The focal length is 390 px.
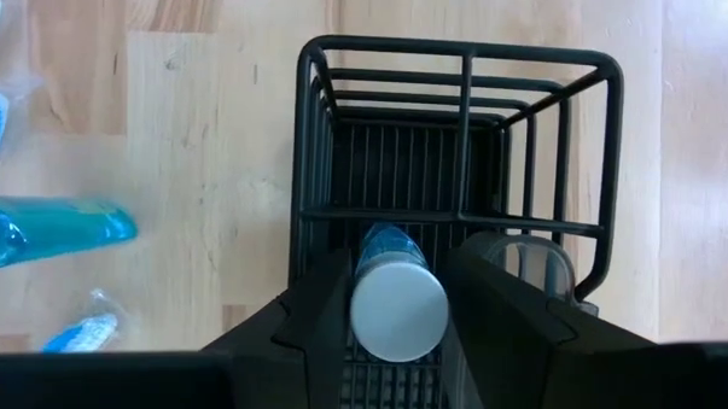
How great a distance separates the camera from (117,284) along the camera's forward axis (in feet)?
0.607

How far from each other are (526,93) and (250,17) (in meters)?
0.139

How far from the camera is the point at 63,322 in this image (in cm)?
18.4

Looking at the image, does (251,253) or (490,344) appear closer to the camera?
(490,344)

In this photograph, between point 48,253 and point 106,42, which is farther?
point 106,42

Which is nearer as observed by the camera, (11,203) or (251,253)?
(11,203)

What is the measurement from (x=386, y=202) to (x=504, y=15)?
10.8 cm

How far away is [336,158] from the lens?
18.6 centimetres

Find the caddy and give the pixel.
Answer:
(462,133)

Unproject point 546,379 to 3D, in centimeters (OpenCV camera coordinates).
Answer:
(2.9, 2.8, 6.1)

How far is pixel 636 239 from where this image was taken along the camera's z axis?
7.80 inches

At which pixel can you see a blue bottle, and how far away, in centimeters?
[399, 304], 8.7 centimeters

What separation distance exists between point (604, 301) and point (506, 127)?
103mm

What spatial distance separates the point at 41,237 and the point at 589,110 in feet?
0.772

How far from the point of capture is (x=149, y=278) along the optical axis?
0.610 feet

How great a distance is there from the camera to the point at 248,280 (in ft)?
0.619

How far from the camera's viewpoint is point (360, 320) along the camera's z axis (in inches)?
3.43

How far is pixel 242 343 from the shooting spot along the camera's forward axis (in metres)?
0.059

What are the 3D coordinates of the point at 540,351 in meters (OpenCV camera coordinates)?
(0.028, 0.024, 0.063)
